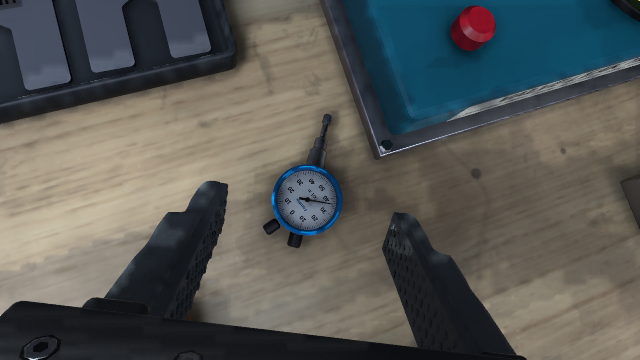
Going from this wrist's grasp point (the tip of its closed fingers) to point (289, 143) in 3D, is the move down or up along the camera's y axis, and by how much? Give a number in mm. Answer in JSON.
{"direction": "up", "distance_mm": 41}

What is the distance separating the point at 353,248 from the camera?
22.8 cm

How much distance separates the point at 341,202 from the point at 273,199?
0.040 m

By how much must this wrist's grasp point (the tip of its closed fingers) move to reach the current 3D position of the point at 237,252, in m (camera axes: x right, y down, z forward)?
(-0.046, 0.028, 0.064)

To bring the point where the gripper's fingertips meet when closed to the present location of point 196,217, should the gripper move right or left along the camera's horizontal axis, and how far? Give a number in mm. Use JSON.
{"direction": "left", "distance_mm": 35}

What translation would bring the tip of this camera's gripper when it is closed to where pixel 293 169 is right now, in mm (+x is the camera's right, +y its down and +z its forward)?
(-11, -23, 54)

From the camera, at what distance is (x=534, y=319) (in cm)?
24.0

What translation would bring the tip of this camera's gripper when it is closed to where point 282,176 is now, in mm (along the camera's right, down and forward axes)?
(-17, -18, 52)

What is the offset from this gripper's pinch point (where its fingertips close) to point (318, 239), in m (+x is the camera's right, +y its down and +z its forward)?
(0.004, 0.022, 0.073)

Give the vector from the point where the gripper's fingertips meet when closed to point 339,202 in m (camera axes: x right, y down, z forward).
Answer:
(0.016, -0.003, 0.055)

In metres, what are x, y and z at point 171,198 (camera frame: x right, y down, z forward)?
(-0.091, 0.011, 0.215)

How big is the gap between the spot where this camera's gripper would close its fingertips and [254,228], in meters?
0.079

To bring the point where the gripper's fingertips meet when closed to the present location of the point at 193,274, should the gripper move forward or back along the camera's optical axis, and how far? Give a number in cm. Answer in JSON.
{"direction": "back", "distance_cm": 5.4}

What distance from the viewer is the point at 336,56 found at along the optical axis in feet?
0.808

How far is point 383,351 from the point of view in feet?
0.207

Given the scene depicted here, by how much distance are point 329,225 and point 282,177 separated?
3.9 centimetres

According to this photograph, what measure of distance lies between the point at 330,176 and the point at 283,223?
0.039m

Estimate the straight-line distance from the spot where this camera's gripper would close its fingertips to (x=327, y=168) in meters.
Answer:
0.085

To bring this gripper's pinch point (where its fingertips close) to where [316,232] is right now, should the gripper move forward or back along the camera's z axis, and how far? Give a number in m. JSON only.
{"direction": "forward", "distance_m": 0.050}

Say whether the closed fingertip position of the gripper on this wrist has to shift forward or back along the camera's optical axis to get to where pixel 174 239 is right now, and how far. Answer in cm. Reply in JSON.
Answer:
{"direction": "back", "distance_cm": 5.1}
